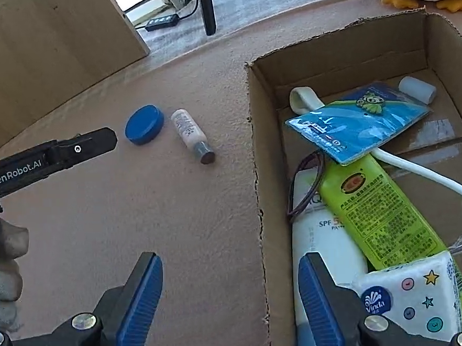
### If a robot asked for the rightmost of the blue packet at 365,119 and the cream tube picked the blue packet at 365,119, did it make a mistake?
no

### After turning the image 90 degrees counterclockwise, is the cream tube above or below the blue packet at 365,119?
below

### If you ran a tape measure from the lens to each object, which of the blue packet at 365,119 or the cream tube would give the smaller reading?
the blue packet

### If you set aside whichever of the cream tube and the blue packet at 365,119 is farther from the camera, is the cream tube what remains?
no

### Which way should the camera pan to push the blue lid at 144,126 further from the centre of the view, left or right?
right

